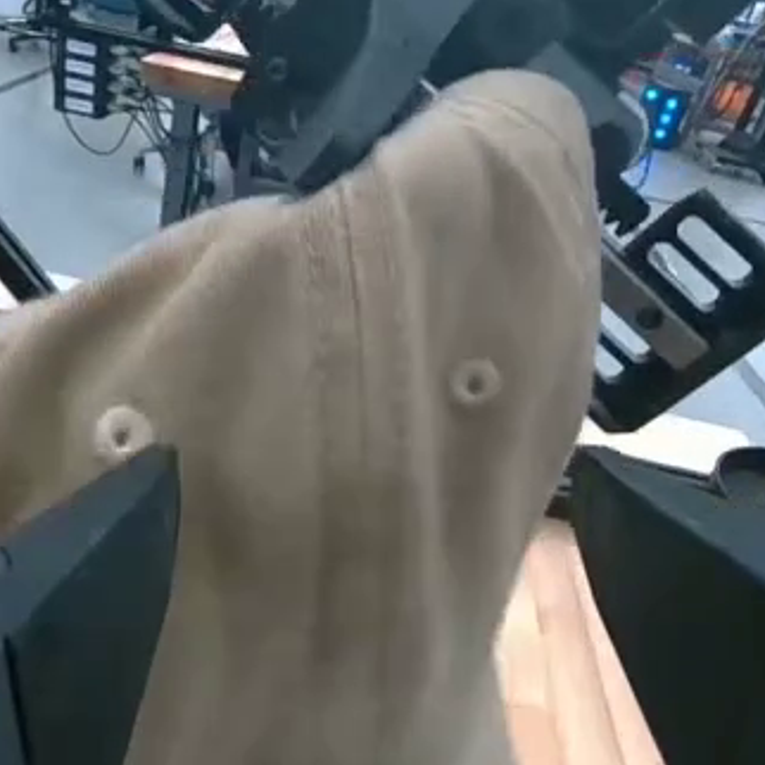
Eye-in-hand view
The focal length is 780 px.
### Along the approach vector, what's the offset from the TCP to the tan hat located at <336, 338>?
Approx. 0.011 m

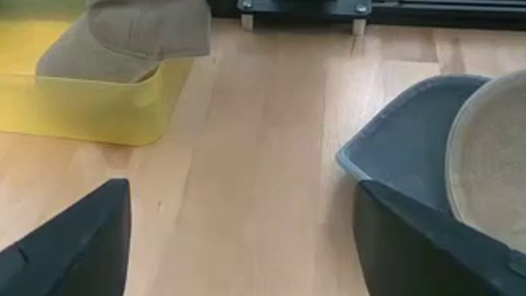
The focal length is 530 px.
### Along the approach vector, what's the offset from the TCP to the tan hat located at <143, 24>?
Approx. 0.263 m

